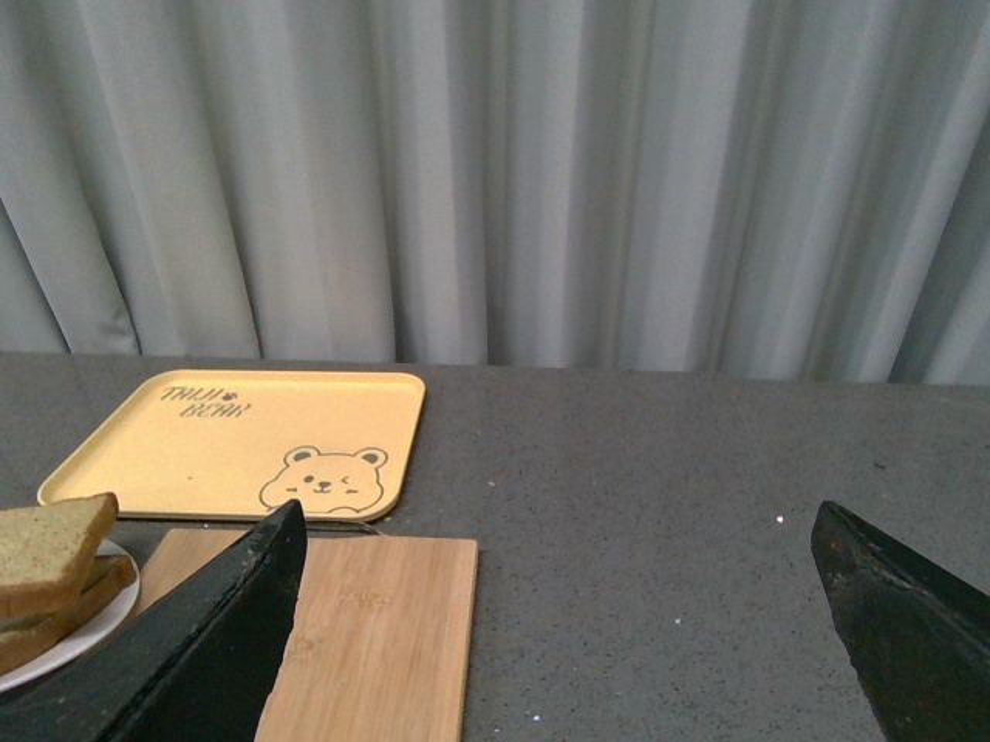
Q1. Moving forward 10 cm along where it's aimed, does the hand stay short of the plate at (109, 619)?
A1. yes

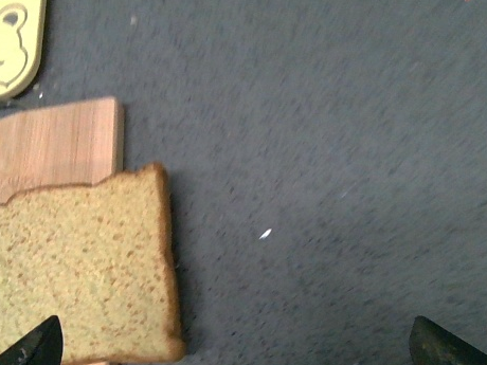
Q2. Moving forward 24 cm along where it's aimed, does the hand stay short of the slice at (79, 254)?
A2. no

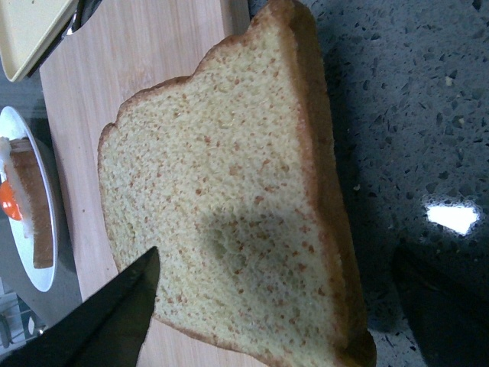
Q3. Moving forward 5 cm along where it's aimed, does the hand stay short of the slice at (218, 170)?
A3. no

